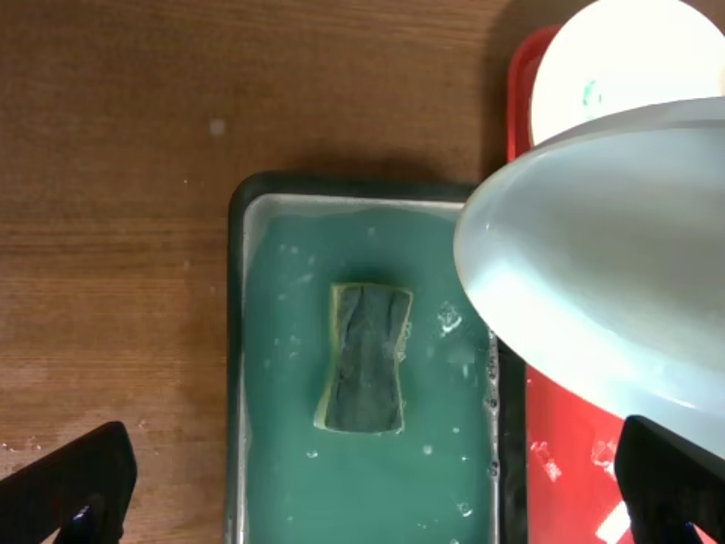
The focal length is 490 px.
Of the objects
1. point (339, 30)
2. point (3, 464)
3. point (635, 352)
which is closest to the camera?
point (635, 352)

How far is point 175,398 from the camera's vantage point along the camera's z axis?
0.315m

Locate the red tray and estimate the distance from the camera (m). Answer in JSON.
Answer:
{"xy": [558, 454], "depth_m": 0.351}

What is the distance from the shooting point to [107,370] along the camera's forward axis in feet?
1.014

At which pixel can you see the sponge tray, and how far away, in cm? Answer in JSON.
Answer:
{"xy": [249, 380], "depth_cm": 31.4}

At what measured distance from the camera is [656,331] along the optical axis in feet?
0.677

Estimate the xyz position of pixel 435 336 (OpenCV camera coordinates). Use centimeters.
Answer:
(5.1, 4.4, 33.8)

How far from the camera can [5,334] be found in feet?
0.987

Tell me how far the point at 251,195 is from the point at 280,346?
0.323 feet

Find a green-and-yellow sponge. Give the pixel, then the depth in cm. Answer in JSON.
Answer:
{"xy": [361, 360], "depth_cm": 29.3}

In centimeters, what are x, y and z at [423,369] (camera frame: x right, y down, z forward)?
(4.2, 6.6, 33.4)

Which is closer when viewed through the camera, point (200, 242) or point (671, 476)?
point (671, 476)

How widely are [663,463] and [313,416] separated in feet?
0.856

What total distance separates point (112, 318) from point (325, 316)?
0.437 ft

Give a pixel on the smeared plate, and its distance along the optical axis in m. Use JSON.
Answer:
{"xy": [635, 61], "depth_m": 0.382}

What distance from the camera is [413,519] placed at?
325 millimetres

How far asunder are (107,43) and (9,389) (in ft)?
0.743

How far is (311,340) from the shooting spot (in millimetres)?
324

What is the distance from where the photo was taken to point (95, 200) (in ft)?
1.036

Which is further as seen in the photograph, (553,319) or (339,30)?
(339,30)

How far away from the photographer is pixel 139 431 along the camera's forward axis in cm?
31.0
